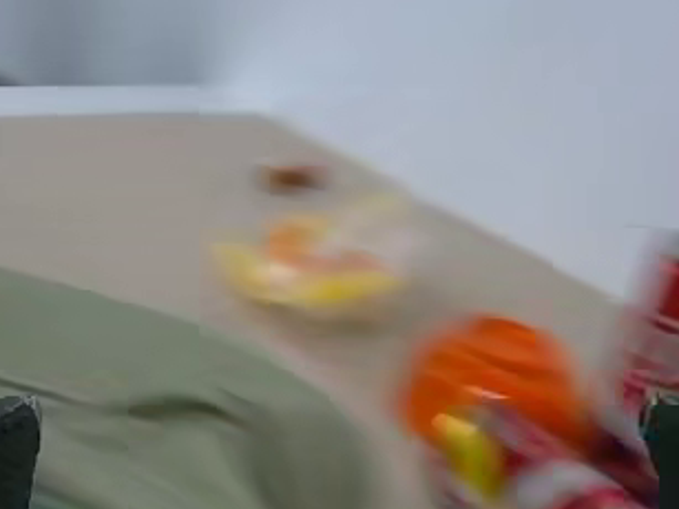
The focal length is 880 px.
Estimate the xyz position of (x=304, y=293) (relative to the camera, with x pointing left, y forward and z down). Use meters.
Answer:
(0.022, 0.526, 0.024)

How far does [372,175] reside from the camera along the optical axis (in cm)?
85.1

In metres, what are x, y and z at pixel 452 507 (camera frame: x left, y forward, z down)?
(-0.052, 0.397, 0.117)

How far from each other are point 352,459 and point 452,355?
0.901 feet

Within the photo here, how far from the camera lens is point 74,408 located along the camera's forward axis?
0.173 meters

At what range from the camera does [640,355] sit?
1.304 ft

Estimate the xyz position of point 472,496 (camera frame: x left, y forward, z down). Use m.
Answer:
(-0.059, 0.386, 0.108)

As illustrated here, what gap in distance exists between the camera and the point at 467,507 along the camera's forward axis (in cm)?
38.7

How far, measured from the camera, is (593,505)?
35.1 cm

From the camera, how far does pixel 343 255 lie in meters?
0.534

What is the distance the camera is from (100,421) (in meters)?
0.171

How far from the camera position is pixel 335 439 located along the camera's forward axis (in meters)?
0.189

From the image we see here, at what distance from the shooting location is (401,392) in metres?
0.469
